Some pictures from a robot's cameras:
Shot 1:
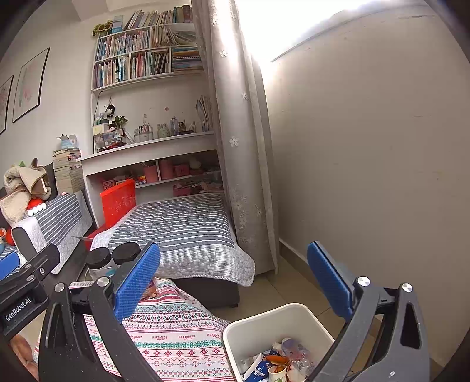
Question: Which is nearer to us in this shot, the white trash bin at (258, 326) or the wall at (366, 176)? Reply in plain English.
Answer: I'd say the white trash bin.

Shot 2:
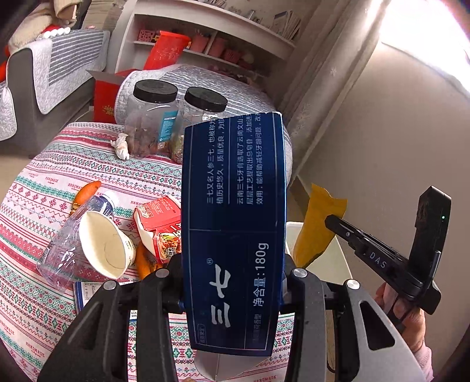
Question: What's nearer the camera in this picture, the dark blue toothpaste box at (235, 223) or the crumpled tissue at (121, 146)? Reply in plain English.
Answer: The dark blue toothpaste box sits closer.

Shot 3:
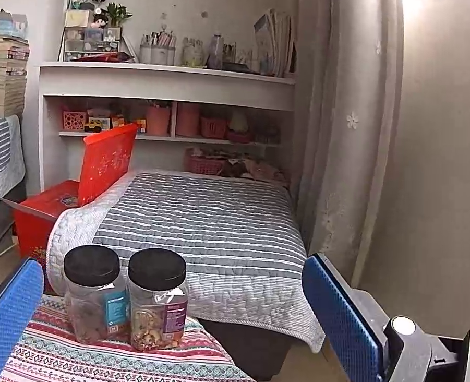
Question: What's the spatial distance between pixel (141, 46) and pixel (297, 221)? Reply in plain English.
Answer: They're about 95.4 cm apart.

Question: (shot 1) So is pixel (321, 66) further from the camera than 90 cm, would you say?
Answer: No.

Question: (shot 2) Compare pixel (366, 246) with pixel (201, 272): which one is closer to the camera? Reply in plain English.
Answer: Pixel (201, 272), I think.

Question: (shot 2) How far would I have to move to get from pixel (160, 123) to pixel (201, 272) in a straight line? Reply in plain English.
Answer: Close to 34.3 cm.

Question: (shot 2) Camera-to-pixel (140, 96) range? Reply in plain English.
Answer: 27.3 cm, roughly.

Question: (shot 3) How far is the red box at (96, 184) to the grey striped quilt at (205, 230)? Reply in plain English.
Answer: roughly 39.0 cm

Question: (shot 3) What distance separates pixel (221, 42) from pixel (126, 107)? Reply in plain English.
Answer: Around 50.4 cm, point to point.

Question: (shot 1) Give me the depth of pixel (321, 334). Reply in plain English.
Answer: Roughly 29.4 cm.

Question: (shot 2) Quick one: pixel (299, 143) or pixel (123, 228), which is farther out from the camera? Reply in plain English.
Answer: Probably pixel (299, 143).

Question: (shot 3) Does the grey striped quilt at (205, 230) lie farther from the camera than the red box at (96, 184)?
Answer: No.

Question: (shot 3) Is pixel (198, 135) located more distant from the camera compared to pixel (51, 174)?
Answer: Yes.

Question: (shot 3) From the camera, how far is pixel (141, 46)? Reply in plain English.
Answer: Somewhere near 122.7 cm.

